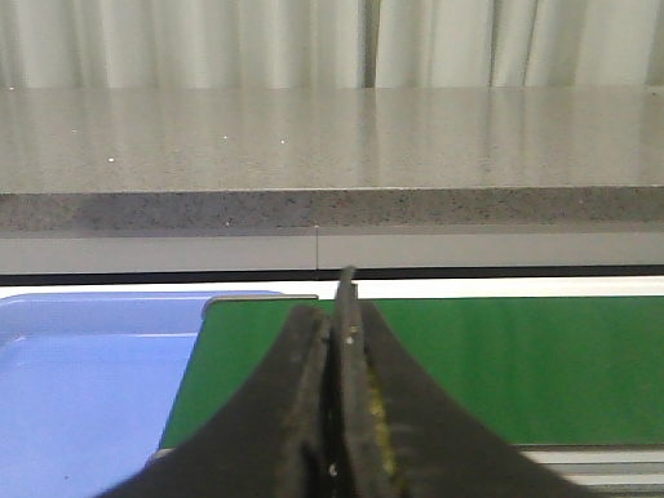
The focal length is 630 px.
- From point (140, 379), how far is point (339, 315)?
a. 58cm b. 39cm c. 26cm
- b
- dist point (12, 354) to point (629, 16)?
a. 58cm b. 101cm c. 177cm
- b
- what depth is point (47, 453) at
a. 21cm b. 39cm c. 72cm
- b
- Distance from camera to point (213, 398): does it exceed 20cm?
a. No b. Yes
- b
- What's the 3D distance point (397, 9) to point (213, 398)?
a. 131cm b. 84cm c. 53cm
- b
